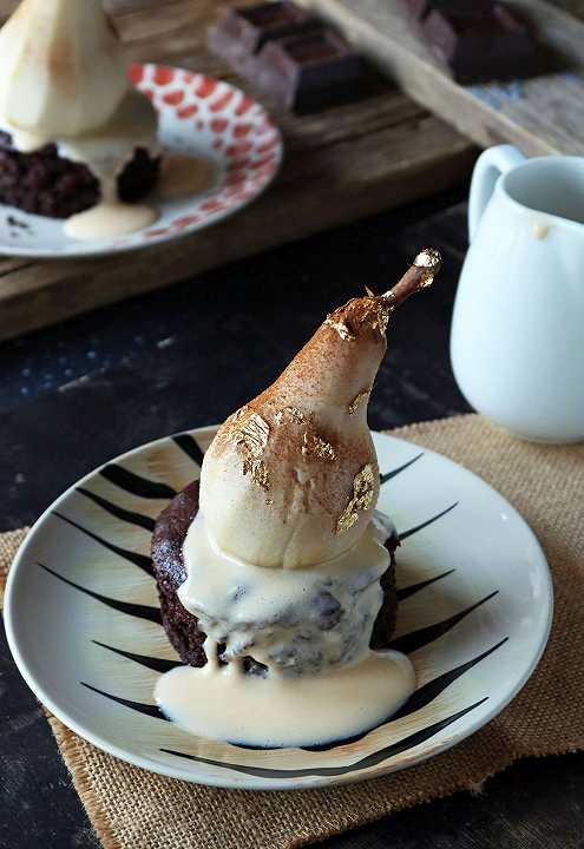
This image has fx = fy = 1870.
Q1. What distance is there between the chocolate square at (309,71) and pixel (581,381) in cm? Just the number.
A1. 33.1

Q2. Please estimate how far the gold leaf flake at (251,443) lies from the chocolate cake at (176,576). Measure in cm. Just the number.
A2. 4.9

Q3. Taking depth into account, what's the distance between the poached pear at (307,442) and pixel (301,87) in cm? Just the number.
A3. 43.1

Q4. How far is the chocolate cake at (176,576) from where the picture was taken in cm? Just the number.
A4. 55.9

Q5. Find the distance between the chocolate square at (309,71) and the camera. Measure in cm. Just the number.
A5. 93.0

